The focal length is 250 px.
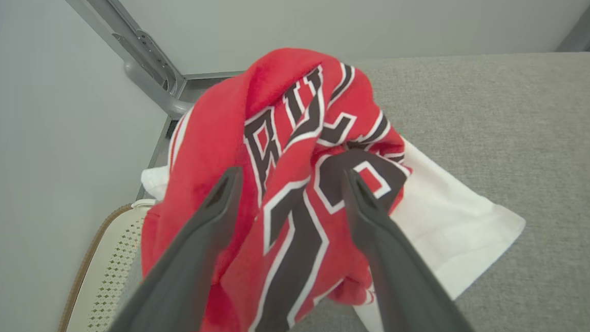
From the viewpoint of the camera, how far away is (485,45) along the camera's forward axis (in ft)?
1.699

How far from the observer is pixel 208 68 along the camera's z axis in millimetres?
702

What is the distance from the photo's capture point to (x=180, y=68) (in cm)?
71.3

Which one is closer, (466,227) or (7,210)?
(466,227)

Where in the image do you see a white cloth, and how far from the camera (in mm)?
[448,218], 152 mm

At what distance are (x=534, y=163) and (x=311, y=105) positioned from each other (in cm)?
16.1

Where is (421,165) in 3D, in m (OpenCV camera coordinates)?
(0.081, 0.000, 0.164)

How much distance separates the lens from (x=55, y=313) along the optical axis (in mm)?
401

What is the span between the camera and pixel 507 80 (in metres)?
0.209

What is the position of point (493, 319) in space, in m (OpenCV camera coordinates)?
(0.105, 0.081, 0.132)

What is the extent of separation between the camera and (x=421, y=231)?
5.98 inches

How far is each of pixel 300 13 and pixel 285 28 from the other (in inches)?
1.99

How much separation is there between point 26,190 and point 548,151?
0.625 meters

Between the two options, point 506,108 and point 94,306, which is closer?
point 506,108

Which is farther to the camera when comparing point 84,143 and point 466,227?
point 84,143

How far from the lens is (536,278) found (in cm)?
13.6

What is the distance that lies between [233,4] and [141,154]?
1.333ft

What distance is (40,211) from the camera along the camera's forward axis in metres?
0.379

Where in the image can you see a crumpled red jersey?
[284,141]
